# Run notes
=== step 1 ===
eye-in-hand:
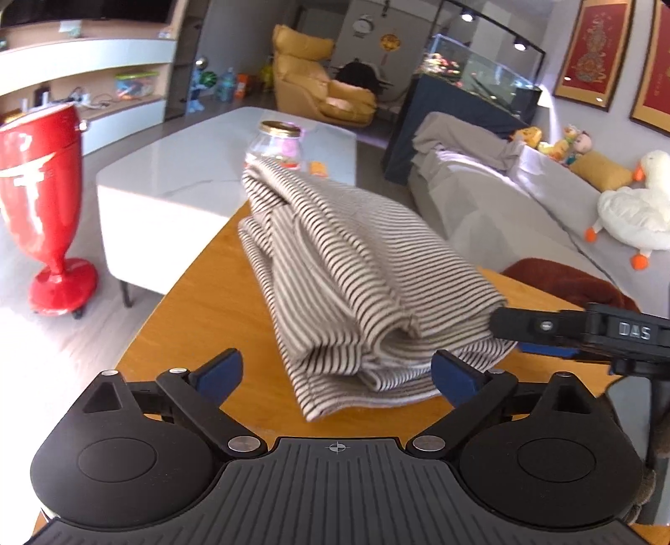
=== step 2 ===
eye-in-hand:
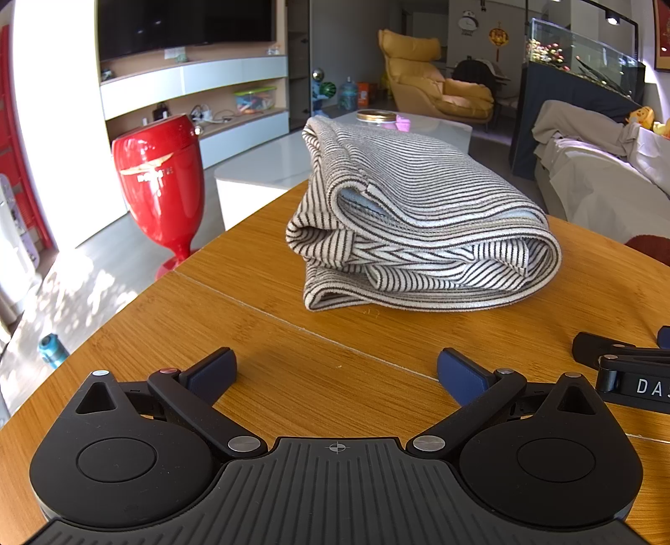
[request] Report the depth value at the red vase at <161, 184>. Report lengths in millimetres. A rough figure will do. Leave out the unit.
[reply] 713
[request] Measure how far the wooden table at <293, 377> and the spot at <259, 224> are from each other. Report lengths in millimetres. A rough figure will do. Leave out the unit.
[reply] 169
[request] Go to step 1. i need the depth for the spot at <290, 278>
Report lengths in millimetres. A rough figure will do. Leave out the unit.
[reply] 162
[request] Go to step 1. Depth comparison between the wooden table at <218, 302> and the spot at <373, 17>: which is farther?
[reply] spot at <373, 17>
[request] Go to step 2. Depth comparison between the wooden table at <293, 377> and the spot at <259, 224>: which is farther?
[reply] spot at <259, 224>
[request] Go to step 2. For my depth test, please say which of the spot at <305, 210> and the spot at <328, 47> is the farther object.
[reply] spot at <328, 47>
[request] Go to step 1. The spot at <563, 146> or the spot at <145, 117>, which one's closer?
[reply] spot at <563, 146>
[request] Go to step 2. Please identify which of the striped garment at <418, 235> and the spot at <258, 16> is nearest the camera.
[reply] striped garment at <418, 235>
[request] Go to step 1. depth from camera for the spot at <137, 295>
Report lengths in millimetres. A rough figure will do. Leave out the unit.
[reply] 832
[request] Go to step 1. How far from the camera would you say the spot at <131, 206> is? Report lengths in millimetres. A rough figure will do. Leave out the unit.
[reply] 524
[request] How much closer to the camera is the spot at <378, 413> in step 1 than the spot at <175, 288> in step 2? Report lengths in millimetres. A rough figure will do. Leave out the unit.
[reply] 29
